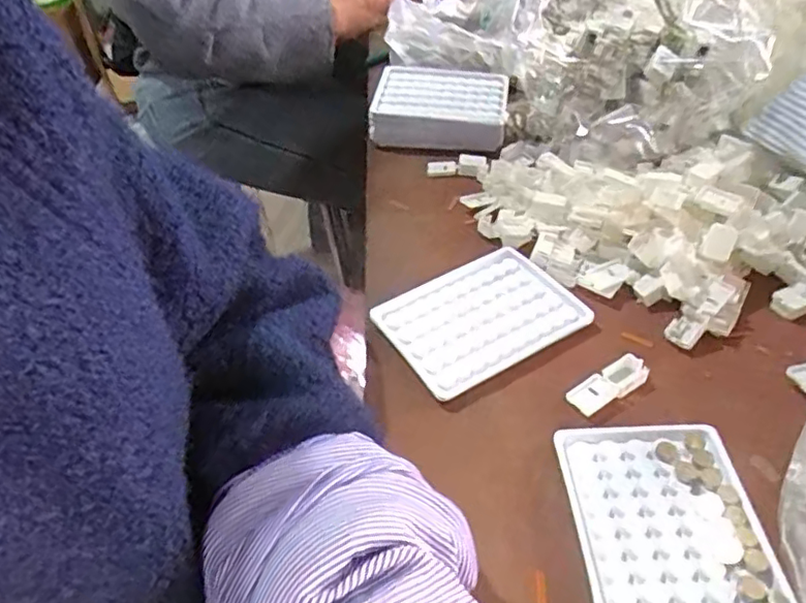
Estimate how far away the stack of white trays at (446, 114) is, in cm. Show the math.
Opposite edges: (369, 107), (507, 115)
Real span: about 14.4 cm
Span in pixels = sqrt((507 - 369)^2 + (115 - 107)^2) = 138 px
Focal length: about 620 px
Distance from the camera = focal length * real span / span in pixels = 620 * 14.4 / 138 = 64.7 cm
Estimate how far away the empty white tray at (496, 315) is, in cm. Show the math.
Opposite edges: (404, 359), (554, 278)
Real span: about 12.2 cm
Span in pixels = sqrt((554 - 404)^2 + (359 - 278)^2) = 170 px
Distance from the camera = focal length * real span / span in pixels = 620 * 12.2 / 170 = 44.5 cm
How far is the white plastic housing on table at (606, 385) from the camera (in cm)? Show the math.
Opposite edges: (572, 406), (644, 361)
Real span: about 5.4 cm
Span in pixels = sqrt((644 - 572)^2 + (406 - 361)^2) = 85 px
Distance from the camera = focal length * real span / span in pixels = 620 * 5.4 / 85 = 39.4 cm
